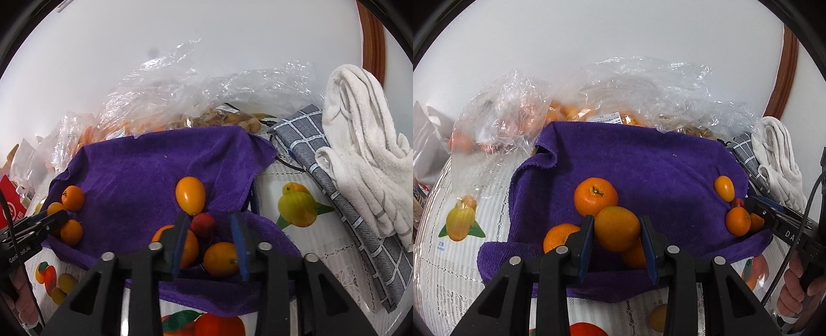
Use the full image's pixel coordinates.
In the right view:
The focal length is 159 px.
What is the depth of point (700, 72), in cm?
23.1
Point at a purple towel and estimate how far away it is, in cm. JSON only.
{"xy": [645, 170], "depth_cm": 22.0}
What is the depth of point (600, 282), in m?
0.090
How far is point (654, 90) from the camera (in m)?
0.278
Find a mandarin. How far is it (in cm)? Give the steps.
Position in the image: (596, 197)
Opposite edges: (575, 206), (613, 186)
Size in the image = √((613 − 575)² + (206 − 186)²) = 43 px
Real size ≈ 4.0 cm
Distance = focal length × real size ÷ size in the image = 159 × 4.0 ÷ 43 = 14.8 cm
